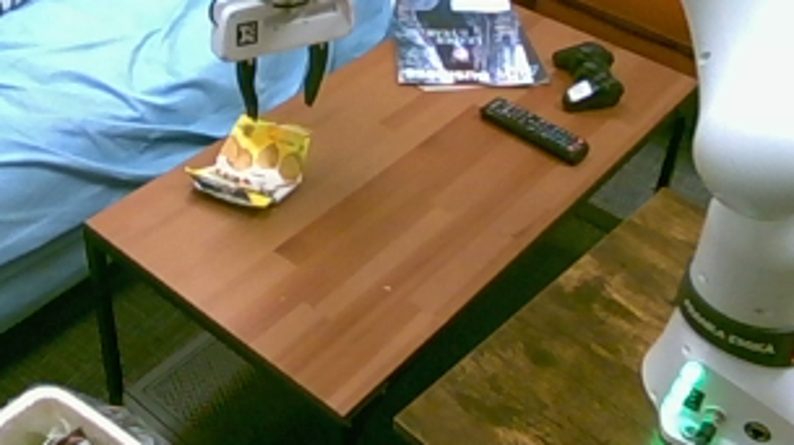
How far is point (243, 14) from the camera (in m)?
1.29
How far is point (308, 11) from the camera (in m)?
1.34
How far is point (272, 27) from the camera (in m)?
1.32
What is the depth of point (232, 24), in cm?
128.8
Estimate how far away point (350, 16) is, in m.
1.37
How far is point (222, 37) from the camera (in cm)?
128.9
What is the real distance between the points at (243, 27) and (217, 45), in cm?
4.0
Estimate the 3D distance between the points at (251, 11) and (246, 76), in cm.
9.4
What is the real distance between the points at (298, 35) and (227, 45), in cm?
10.2
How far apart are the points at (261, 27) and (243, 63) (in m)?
0.05
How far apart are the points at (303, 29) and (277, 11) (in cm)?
5.5
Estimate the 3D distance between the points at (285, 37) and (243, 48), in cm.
6.1
